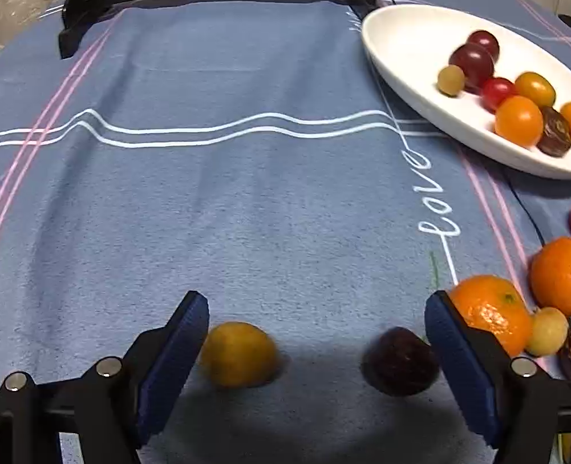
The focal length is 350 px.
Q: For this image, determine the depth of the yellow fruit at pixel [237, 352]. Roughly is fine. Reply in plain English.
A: 12 centimeters from the camera.
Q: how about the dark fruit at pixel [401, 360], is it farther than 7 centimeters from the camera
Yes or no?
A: Yes
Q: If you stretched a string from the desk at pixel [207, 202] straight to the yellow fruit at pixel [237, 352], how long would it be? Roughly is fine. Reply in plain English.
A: I'd say 9 centimeters.
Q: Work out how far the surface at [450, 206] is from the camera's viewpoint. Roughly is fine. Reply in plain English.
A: Estimated at 19 centimeters.
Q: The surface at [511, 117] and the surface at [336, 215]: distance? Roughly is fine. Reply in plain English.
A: That's roughly 14 centimeters.
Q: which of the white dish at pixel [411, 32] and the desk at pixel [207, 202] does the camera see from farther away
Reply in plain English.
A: The white dish, by depth.
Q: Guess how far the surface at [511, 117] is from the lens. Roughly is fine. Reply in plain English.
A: It's about 19 centimeters away.
